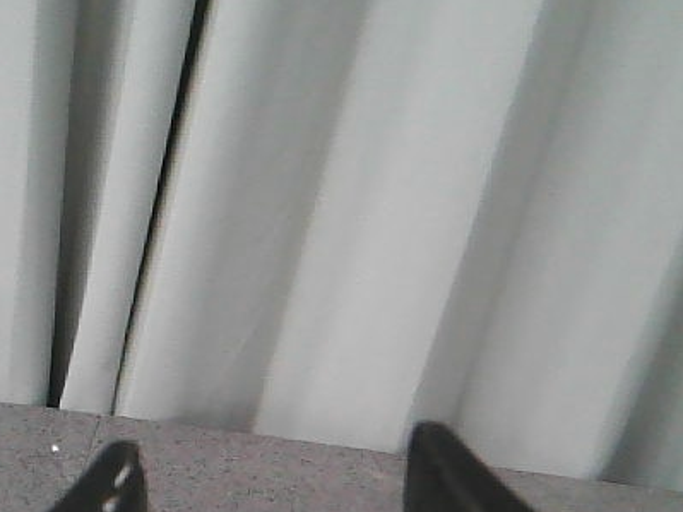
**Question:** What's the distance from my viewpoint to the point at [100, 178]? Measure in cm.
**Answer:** The depth of the point at [100, 178] is 59 centimeters.

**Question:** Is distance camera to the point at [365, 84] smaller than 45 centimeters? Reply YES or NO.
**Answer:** NO

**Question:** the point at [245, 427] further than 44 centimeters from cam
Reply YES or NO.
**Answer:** YES

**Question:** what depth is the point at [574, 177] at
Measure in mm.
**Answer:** The distance between the lens and the point at [574, 177] is 656 millimeters.

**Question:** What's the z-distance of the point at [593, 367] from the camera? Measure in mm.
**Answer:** In this image, the depth of the point at [593, 367] is roughly 698 millimeters.

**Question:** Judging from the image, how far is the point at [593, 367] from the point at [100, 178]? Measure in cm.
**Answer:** The distance separating the point at [593, 367] and the point at [100, 178] is roughly 41 centimeters.

